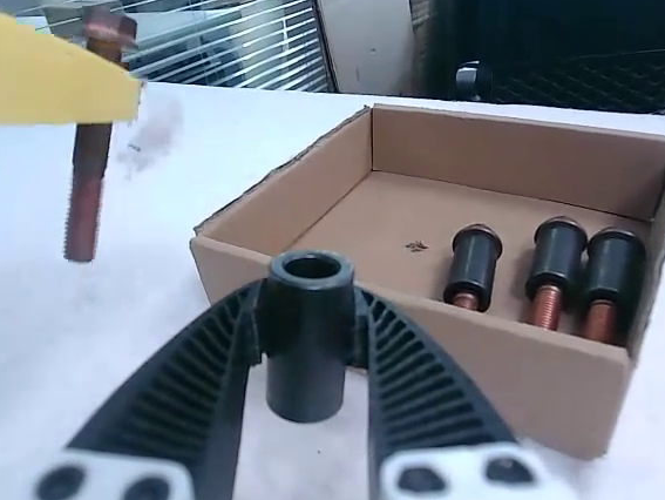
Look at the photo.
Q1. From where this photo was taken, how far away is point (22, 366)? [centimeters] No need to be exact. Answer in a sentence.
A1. Relative to the camera, point (22, 366) sits at a depth of 24 centimetres.

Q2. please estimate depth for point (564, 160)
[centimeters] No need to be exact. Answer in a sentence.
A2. The z-distance from the camera to point (564, 160) is 25 centimetres.

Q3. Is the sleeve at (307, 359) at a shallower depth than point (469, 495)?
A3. no

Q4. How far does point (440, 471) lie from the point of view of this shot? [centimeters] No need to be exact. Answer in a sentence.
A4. The depth at point (440, 471) is 8 centimetres.

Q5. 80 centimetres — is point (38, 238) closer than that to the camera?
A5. yes

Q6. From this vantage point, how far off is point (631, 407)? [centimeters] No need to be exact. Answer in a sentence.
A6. From where the picture was taken, point (631, 407) is about 18 centimetres away.

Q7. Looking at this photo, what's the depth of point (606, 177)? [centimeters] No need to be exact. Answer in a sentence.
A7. Seen from the camera, point (606, 177) lies at a depth of 25 centimetres.

